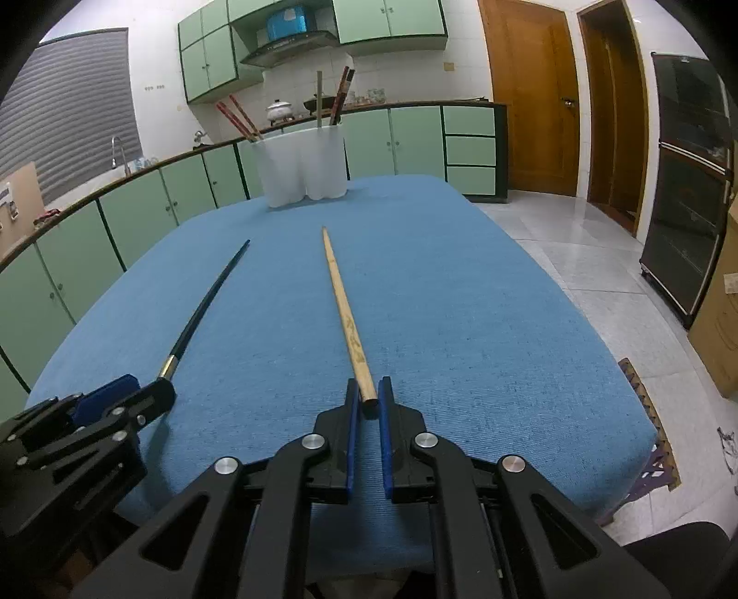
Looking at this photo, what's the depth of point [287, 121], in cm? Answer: Approximately 193.7 centimeters.
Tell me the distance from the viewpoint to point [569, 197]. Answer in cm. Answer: 206.8 centimeters.
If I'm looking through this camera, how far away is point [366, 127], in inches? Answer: 67.9 inches from the camera.
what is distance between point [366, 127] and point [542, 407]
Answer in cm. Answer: I'd say 213.2 centimeters.
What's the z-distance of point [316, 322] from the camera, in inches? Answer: I'd estimate 7.0 inches.
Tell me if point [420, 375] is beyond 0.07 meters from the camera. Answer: Yes.
